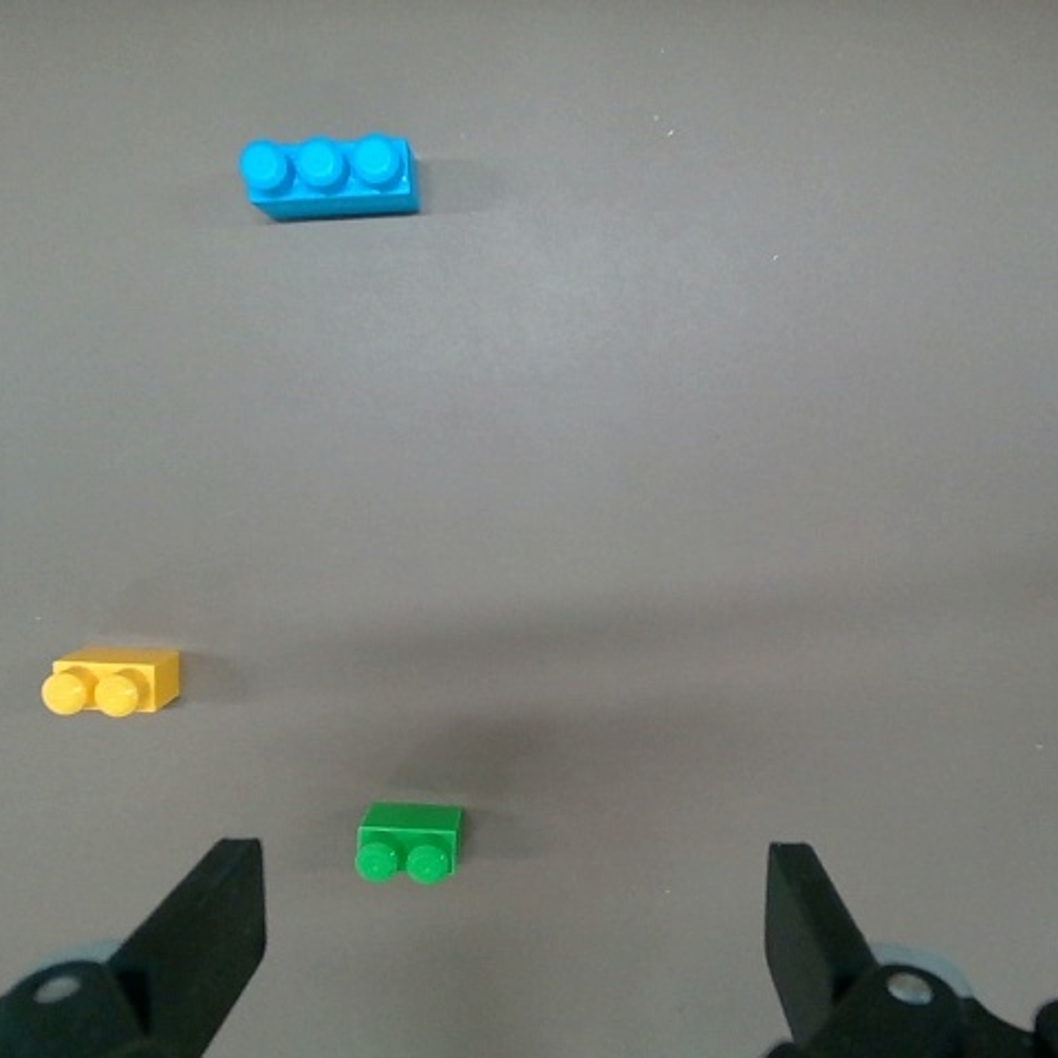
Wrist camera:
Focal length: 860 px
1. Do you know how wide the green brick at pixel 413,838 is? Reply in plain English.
In reality, the green brick at pixel 413,838 is 2.5 in wide.
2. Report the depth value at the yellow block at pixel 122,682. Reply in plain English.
The photo places the yellow block at pixel 122,682 at a depth of 20.3 in.
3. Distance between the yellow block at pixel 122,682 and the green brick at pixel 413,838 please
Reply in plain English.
The estimated distance from the green brick at pixel 413,838 to the yellow block at pixel 122,682 is 8.0 in.
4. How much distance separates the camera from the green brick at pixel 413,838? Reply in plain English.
The photo places the green brick at pixel 413,838 at a depth of 21.3 in.
